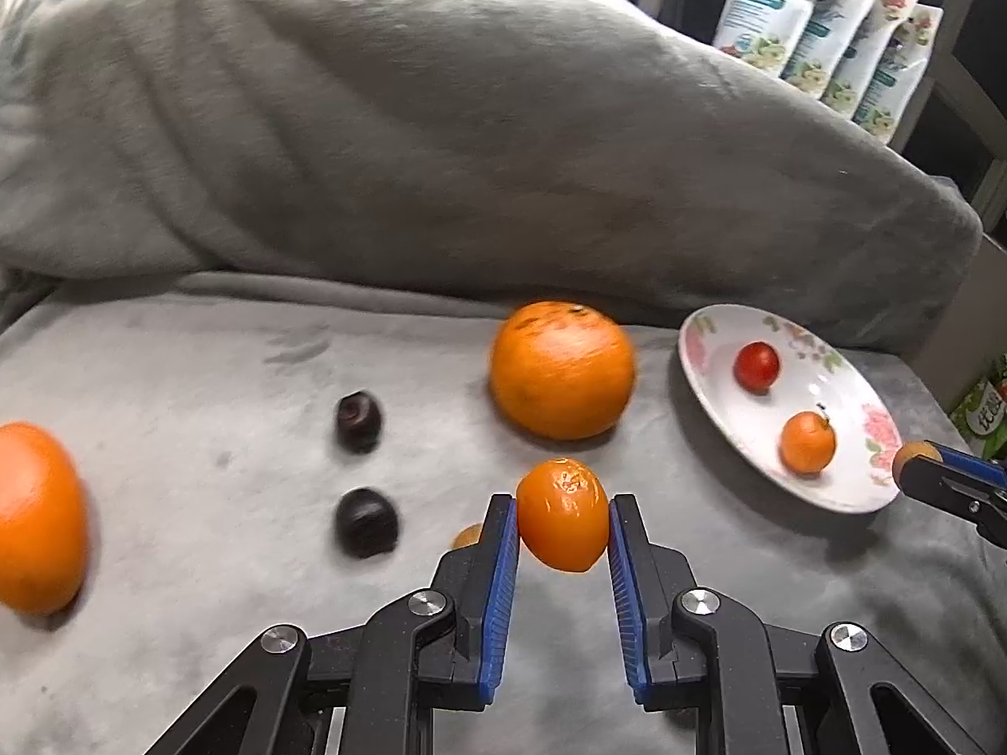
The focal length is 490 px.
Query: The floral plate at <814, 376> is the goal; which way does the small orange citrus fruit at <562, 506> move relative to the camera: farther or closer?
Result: Farther.
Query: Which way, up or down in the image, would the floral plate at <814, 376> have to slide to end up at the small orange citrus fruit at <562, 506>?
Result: Down.
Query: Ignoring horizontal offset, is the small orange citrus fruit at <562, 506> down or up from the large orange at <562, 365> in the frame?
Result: Down.
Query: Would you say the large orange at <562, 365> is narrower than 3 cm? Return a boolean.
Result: False
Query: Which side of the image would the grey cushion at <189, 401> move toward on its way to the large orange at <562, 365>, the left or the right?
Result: Right.
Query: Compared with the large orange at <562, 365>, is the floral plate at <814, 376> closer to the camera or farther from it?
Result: Farther.
